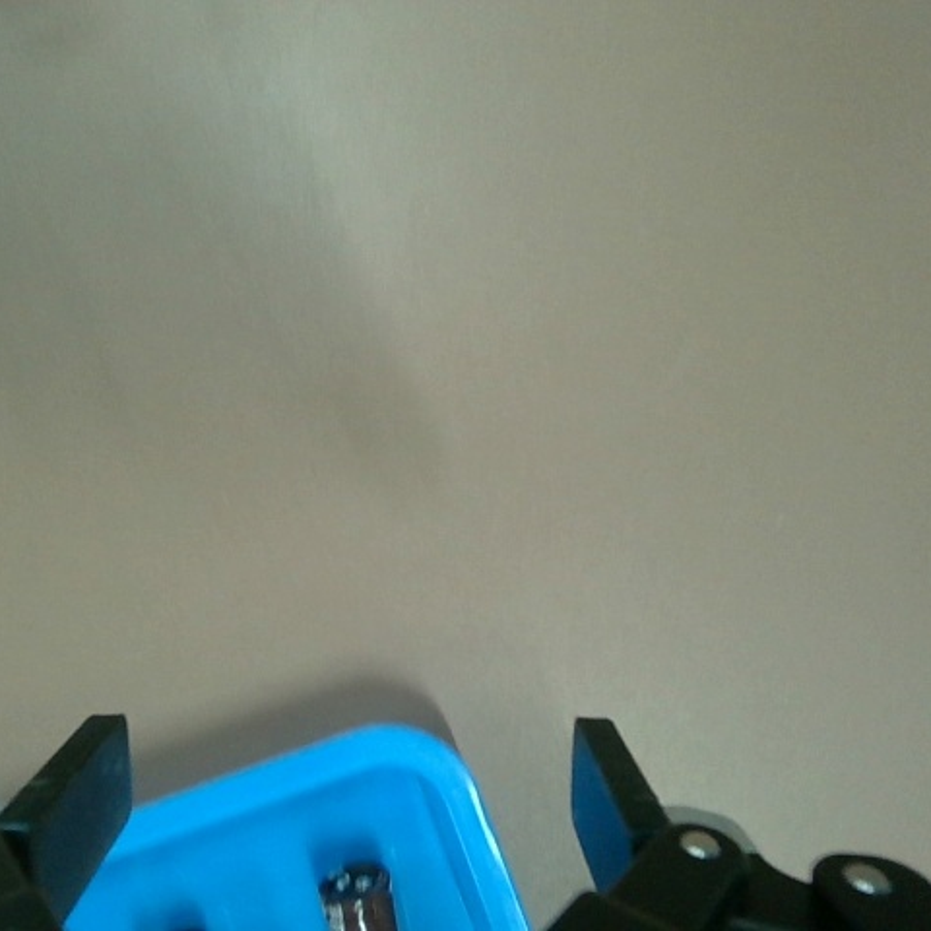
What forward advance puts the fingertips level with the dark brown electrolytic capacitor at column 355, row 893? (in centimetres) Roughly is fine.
Approximately 13 cm.
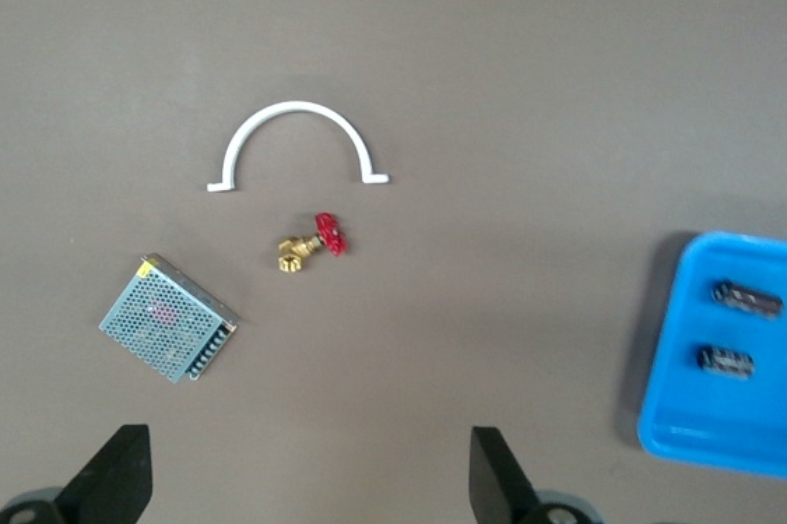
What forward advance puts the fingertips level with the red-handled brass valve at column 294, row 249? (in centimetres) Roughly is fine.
Approximately 44 cm.
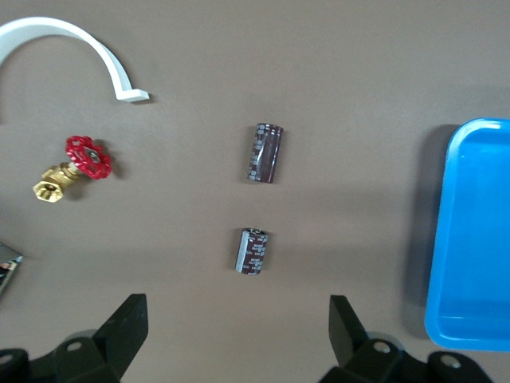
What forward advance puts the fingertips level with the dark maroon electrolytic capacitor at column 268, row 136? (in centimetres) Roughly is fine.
Approximately 17 cm.
